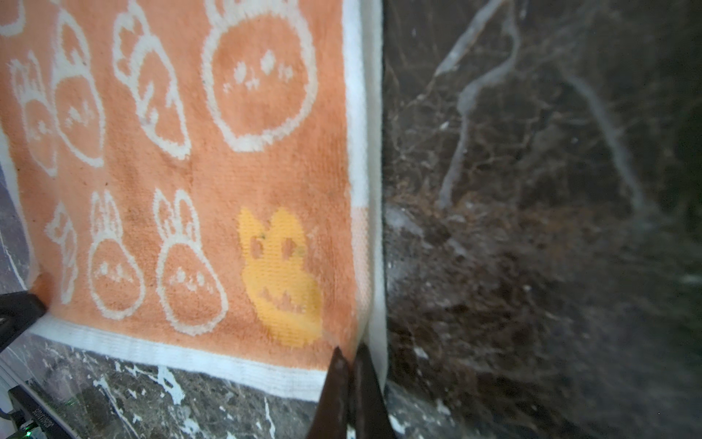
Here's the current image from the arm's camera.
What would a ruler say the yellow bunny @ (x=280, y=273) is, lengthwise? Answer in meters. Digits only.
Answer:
0.052
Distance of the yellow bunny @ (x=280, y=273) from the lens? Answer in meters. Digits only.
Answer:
0.102
